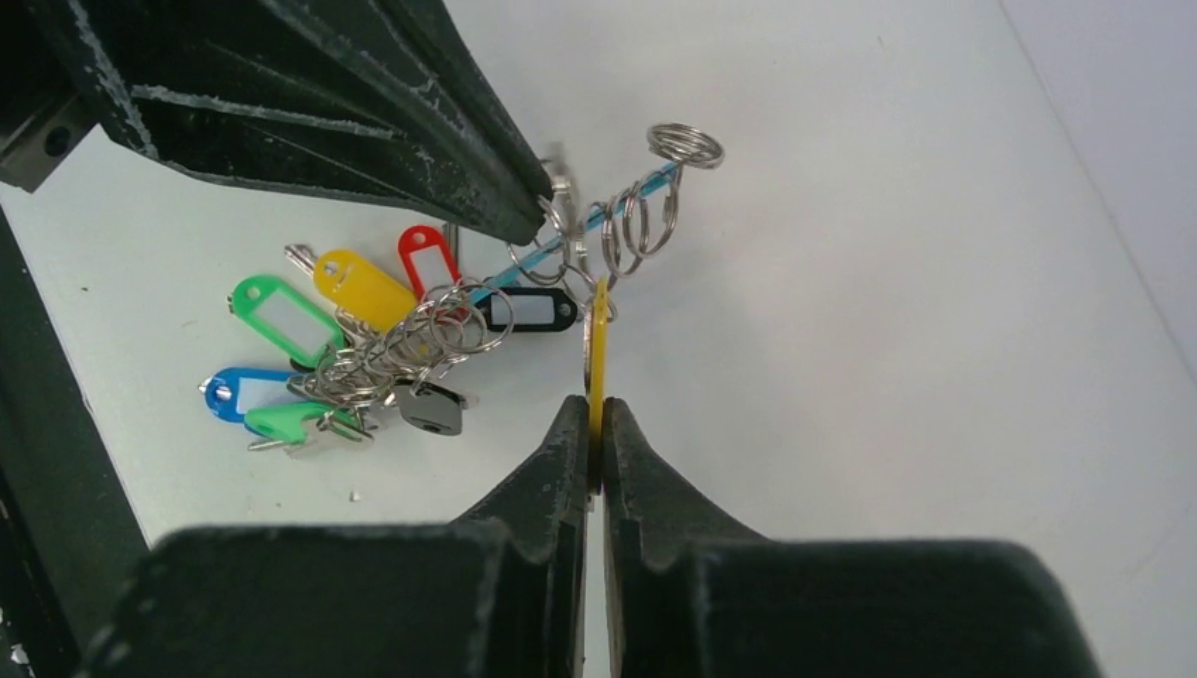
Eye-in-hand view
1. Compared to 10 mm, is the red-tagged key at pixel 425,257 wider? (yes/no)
Yes
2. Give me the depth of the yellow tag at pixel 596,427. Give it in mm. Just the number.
122
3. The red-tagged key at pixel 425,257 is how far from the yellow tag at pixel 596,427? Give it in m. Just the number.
0.190
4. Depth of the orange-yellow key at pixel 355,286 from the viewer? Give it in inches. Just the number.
10.2
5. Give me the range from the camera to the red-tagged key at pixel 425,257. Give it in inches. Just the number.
11.2
